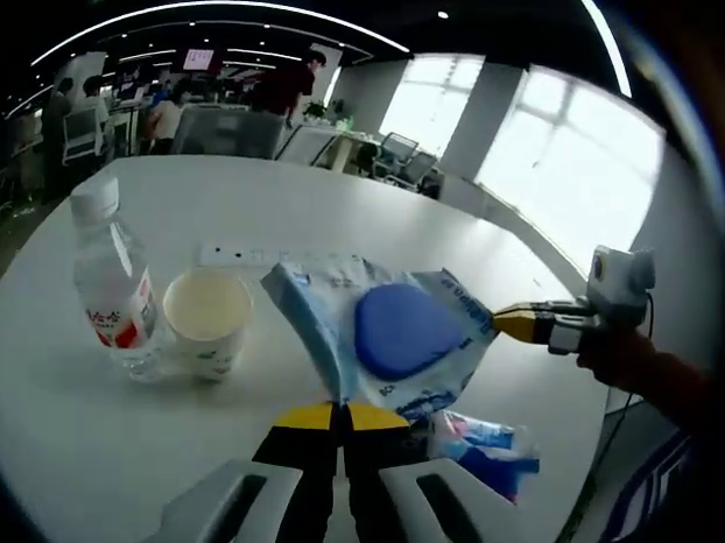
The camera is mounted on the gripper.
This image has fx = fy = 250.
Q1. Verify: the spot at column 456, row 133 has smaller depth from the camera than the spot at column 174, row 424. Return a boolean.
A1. False

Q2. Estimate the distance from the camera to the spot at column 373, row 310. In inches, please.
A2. From the viewpoint of this photo, the spot at column 373, row 310 is 6.4 inches away.

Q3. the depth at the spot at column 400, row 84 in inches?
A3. Seen from the camera, the spot at column 400, row 84 lies at a depth of 121.1 inches.

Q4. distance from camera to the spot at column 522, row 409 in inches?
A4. Measured from the camera, the spot at column 522, row 409 is 10.0 inches away.

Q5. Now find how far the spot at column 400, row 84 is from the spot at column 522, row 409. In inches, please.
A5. In the real scene, the spot at column 522, row 409 and the spot at column 400, row 84 are separated by 167.9 inches, point to point.

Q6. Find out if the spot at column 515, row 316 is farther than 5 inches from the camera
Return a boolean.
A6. True

